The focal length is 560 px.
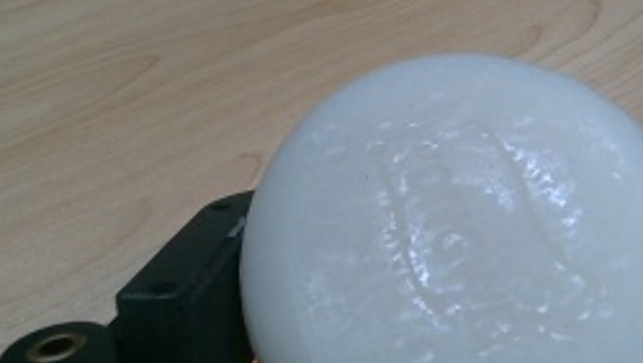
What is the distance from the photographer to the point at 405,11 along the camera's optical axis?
0.24 meters

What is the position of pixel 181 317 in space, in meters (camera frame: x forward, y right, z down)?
(0.068, -0.016, 0.016)

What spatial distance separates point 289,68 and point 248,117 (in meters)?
0.03

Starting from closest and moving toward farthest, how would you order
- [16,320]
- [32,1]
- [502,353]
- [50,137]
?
[502,353]
[16,320]
[50,137]
[32,1]

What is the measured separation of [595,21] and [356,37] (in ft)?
0.35

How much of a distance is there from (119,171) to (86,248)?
0.03m

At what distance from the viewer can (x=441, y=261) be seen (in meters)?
0.07

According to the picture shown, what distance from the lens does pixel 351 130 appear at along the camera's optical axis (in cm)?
7.8

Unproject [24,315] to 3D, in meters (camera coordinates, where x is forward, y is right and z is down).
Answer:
(0.197, -0.096, 0.044)

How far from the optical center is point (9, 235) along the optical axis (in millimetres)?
211

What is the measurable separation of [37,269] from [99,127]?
57 millimetres

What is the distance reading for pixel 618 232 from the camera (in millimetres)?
66

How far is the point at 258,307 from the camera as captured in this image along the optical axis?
0.07 m

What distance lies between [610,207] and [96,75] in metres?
0.22

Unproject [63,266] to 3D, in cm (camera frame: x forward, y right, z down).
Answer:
(20.4, -8.7, 2.9)

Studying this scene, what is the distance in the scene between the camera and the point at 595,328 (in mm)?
62

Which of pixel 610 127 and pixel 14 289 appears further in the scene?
pixel 14 289

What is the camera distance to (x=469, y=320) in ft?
0.21

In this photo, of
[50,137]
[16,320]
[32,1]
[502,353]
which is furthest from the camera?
[32,1]

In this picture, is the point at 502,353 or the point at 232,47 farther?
the point at 232,47

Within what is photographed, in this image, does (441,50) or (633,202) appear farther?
(441,50)

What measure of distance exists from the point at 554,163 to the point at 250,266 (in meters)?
0.04

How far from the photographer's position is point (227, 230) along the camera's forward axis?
84mm
